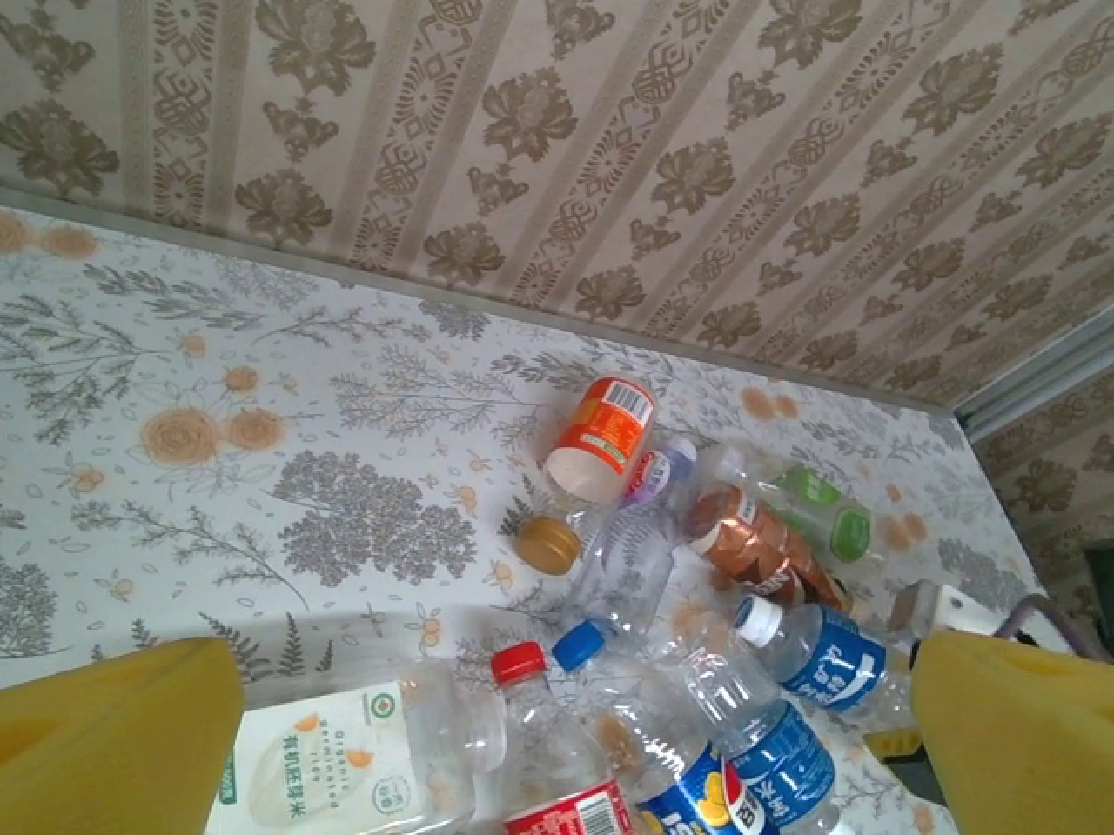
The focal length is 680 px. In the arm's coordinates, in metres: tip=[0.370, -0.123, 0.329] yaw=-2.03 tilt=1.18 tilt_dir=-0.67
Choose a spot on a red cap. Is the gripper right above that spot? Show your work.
Red cap: at (524, 660)
Where the gripper would land: below the image
Offset right in the image ≈ 0.103 m
Offset up in the image ≈ 0.099 m
Image right, in the arm's axes = (cos(yaw), sin(yaw)) = (cos(-2.03), sin(-2.03)) = (-0.443, -0.896)
Image up, in the arm's axes = (-sin(yaw), cos(yaw)) = (0.896, -0.443)
Move = offset right · image right + offset up · image up = 0.103 · (-0.443, -0.896) + 0.099 · (0.896, -0.443) = (0.043, -0.136) m
Goal = tip + move = (0.370, -0.123) + (0.043, -0.136) = (0.413, -0.259) m
Length of the move = √(0.043² + (-0.136)²) = 0.143 m
Lined up (within 0.02 m)? 0.143 ≥ 0.02, so no
